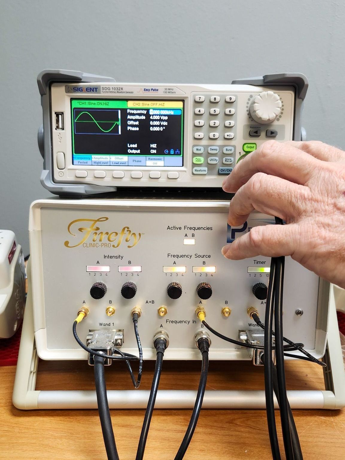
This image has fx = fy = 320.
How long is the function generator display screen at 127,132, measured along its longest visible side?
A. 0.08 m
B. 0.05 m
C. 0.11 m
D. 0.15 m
C. 0.11 m
